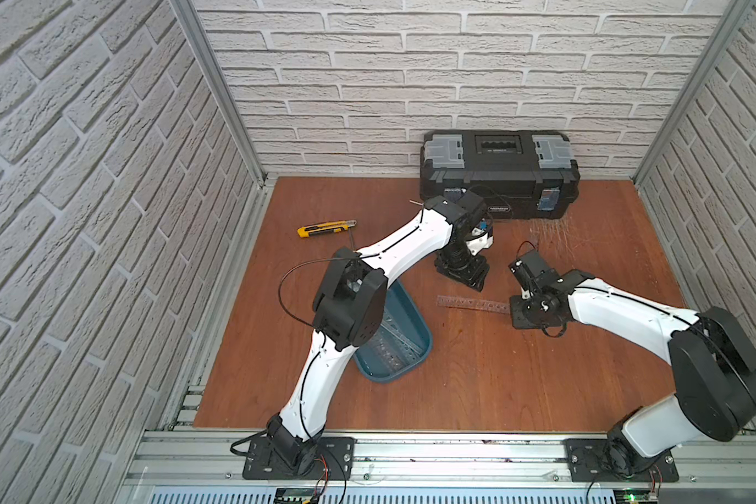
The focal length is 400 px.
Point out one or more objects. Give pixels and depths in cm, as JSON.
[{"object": "black plastic toolbox", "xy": [493, 173], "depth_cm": 99.5}, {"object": "aluminium front rail", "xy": [383, 463], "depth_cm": 76.5}]
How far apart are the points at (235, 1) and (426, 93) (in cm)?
47.7
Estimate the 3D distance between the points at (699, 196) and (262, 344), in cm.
111.1
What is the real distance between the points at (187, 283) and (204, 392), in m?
0.24
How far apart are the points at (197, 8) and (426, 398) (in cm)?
98.4
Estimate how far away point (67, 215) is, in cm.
59.5
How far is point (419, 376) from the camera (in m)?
0.86
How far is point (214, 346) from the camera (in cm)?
91.2
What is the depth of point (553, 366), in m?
0.87
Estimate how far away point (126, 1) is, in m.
0.71
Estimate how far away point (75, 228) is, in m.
0.61
